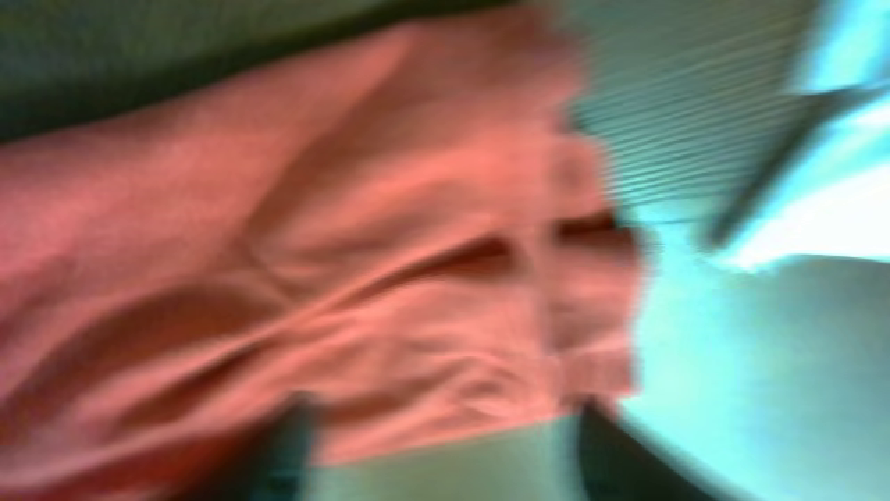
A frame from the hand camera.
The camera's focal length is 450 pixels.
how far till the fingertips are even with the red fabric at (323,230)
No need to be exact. 76 mm
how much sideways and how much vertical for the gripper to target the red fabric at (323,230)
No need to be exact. 42 mm to the left, 11 mm up
